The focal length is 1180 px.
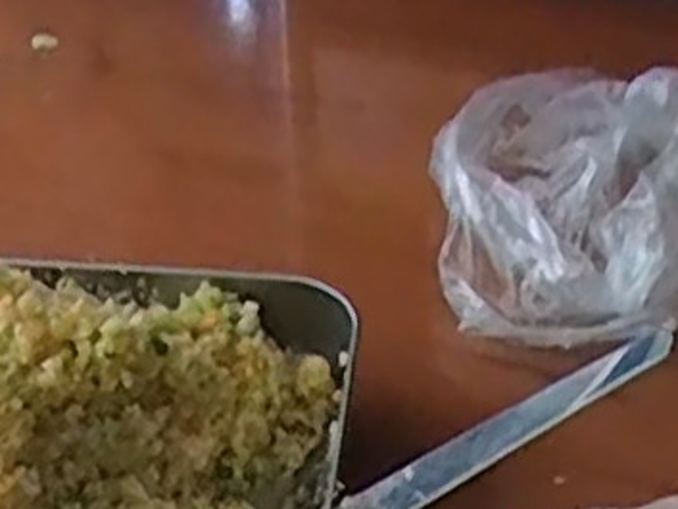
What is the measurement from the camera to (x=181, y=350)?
0.38 m

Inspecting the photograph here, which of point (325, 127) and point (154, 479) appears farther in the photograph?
point (325, 127)

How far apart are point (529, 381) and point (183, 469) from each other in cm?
14.3

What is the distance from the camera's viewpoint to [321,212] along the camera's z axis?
97.5 centimetres

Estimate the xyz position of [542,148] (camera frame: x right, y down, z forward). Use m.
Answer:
(0.095, -0.050, 0.566)

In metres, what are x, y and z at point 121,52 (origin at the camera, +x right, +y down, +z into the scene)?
(-0.127, -0.118, 0.686)

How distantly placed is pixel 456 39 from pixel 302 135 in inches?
5.93

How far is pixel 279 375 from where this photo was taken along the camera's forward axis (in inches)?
16.53

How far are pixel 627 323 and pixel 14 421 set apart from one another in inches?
9.31

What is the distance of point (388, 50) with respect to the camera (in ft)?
3.06

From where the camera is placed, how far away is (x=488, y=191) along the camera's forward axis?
1.618 feet

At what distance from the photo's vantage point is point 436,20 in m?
0.92

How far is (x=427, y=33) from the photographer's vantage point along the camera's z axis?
36.27 inches

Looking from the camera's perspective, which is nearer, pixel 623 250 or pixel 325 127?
pixel 623 250

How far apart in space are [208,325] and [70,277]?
0.213 ft

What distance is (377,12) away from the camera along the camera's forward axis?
36.58 inches

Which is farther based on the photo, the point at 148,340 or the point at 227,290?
the point at 227,290

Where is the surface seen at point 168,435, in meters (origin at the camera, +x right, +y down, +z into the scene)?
(-0.056, 0.059, 0.382)

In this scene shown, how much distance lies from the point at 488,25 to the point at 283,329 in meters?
0.54

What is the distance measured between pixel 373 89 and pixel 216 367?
23.35 inches

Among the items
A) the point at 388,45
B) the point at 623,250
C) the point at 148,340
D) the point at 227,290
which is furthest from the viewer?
the point at 388,45

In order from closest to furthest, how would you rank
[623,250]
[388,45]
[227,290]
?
1. [227,290]
2. [623,250]
3. [388,45]

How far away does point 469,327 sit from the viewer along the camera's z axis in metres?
0.46
